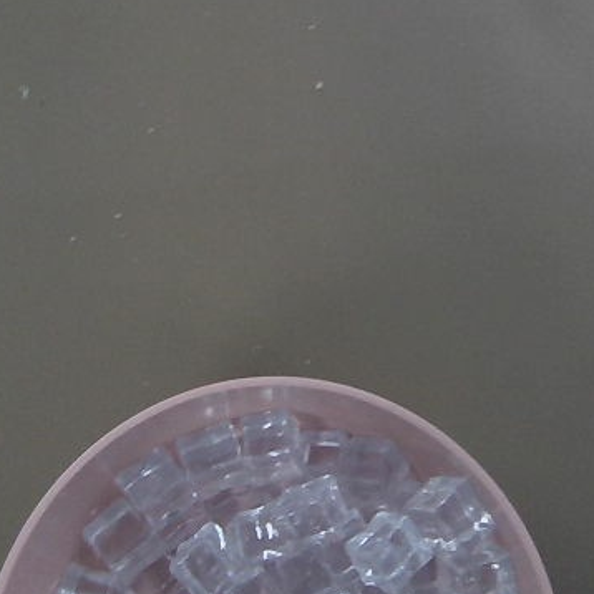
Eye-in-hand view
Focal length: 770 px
As a diptych made by cutting this image in two, which panel shows the ice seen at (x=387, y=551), left or right? Return JSON.
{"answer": "right"}
Sorting detections by x ascending, would the ice come after or before an object sitting exactly at the image centre? Return JSON.
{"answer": "after"}
